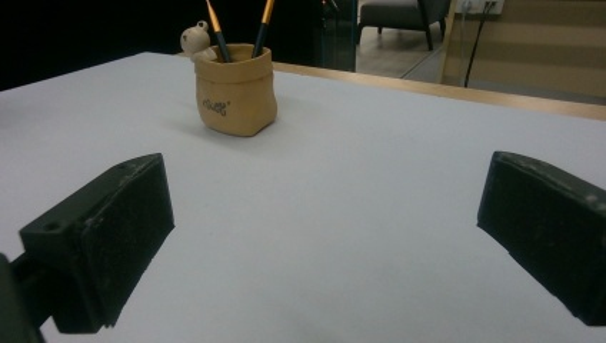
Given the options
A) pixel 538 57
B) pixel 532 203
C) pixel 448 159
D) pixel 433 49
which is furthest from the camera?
pixel 433 49

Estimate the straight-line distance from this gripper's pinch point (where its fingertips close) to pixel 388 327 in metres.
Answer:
0.09

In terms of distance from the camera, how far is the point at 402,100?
0.38 metres

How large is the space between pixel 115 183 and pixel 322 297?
0.423ft

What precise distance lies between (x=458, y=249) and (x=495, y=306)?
1.49 inches

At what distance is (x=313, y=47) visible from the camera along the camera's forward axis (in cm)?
157.3

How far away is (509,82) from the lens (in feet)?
4.36

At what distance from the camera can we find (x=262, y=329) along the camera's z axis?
0.508ft

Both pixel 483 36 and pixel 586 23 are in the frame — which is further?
pixel 483 36

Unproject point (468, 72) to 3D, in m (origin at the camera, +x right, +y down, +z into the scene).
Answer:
(0.723, -0.434, 1.350)

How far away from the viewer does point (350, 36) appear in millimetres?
2061

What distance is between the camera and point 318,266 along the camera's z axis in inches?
7.26

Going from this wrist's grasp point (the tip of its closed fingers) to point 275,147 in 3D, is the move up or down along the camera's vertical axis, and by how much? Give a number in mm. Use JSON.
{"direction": "up", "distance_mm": 29}

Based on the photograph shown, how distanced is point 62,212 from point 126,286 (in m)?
0.02

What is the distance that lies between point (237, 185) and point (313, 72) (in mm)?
359

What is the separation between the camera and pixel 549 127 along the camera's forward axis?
0.984 feet

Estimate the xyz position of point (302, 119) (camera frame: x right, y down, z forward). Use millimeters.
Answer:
(0, -59, 352)

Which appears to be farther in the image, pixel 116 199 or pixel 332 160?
pixel 332 160

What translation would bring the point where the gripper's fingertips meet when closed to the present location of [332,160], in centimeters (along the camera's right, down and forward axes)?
(1.8, -1.6, 16.6)

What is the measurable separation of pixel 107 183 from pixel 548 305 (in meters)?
0.20

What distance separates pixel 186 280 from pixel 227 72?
18.5 centimetres

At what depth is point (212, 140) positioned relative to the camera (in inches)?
12.75

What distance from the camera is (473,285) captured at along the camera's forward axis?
166mm

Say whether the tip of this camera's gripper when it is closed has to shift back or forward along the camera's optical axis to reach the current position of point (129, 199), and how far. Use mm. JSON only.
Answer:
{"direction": "back", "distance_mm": 42}

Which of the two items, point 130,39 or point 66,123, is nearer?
point 66,123

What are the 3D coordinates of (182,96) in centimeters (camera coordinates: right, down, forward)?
(-16.9, -10.5, 43.6)

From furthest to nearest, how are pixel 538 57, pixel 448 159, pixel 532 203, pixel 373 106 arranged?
pixel 538 57 > pixel 373 106 > pixel 448 159 > pixel 532 203
